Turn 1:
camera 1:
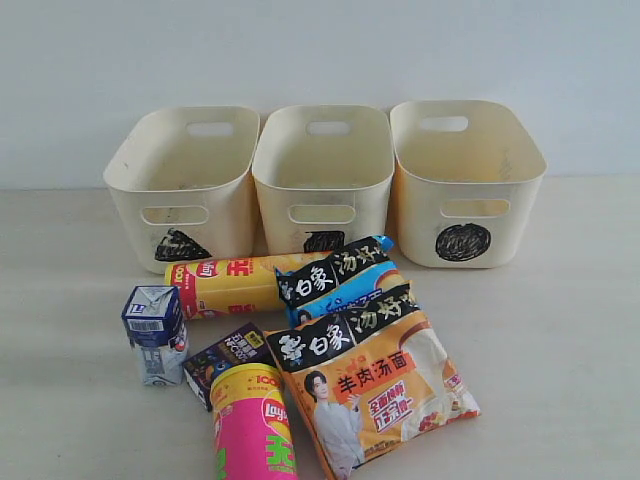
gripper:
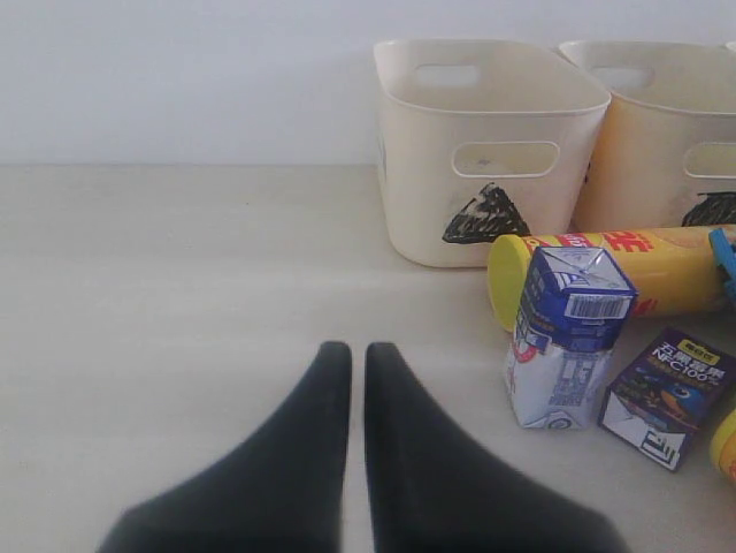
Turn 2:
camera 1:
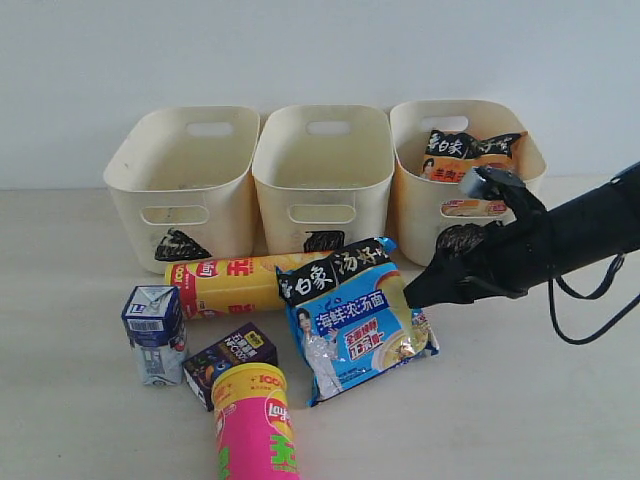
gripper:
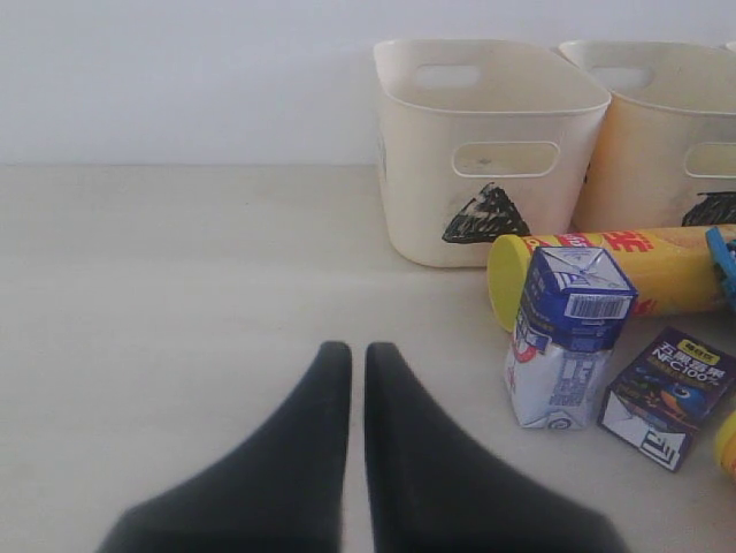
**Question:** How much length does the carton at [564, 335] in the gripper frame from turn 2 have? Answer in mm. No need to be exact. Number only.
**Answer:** 114

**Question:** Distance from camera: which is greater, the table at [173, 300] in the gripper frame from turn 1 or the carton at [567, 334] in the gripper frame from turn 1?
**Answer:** table

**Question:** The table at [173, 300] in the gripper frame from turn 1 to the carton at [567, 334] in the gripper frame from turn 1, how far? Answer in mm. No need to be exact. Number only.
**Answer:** 308

